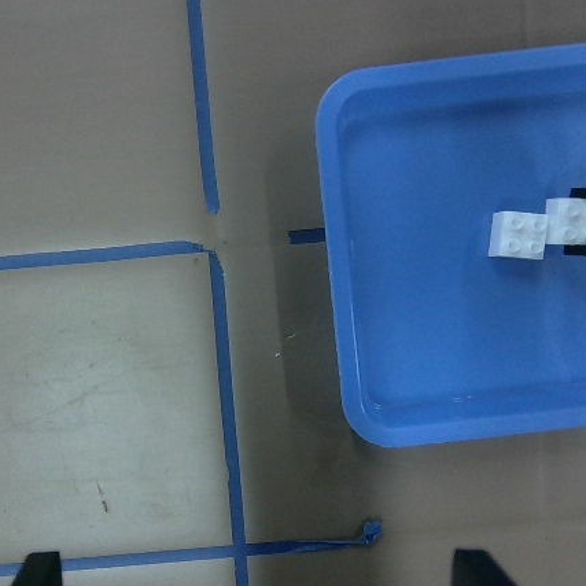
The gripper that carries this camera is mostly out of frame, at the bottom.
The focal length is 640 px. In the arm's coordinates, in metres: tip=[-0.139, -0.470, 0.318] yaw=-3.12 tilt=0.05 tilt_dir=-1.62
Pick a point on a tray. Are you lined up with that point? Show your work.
Tray: at (482, 423)
Where the gripper would land: (229, 378)
Offset right in the picture ~ 0.178 m
Offset up in the picture ~ -0.031 m
Picture right, in the arm's axes = (cos(yaw), sin(yaw)) = (cos(-3.12), sin(-3.12)) = (-1.000, -0.022)
Picture up, in the arm's axes = (-sin(yaw), cos(yaw)) = (0.022, -1.000)
Move = offset right * picture right + offset up * picture up = 0.178 * (-1.000, -0.022) + (-0.031) * (0.022, -1.000) = (-0.179, 0.027) m
Target = tip + move = (-0.139, -0.470) + (-0.179, 0.027) = (-0.318, -0.443) m
Length of the move = sqrt((-0.179)**2 + 0.027**2) = 0.181 m
Lined up (within 0.02 m)? 0.181 >= 0.02, so no
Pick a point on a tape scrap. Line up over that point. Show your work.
Tape scrap: at (368, 530)
Where the gripper would land: (229, 378)
Offset right in the picture ~ 0.106 m
Offset up in the picture ~ -0.121 m
Picture right, in the arm's axes = (cos(yaw), sin(yaw)) = (cos(-3.12), sin(-3.12)) = (-1.000, -0.022)
Picture up, in the arm's axes = (-sin(yaw), cos(yaw)) = (0.022, -1.000)
Move = offset right * picture right + offset up * picture up = 0.106 * (-1.000, -0.022) + (-0.121) * (0.022, -1.000) = (-0.109, 0.119) m
Target = tip + move = (-0.139, -0.470) + (-0.109, 0.119) = (-0.248, -0.351) m
Length of the move = sqrt((-0.109)**2 + 0.119**2) = 0.161 m
Lined up to begin with (within 0.02 m)? 0.161 >= 0.02, so no
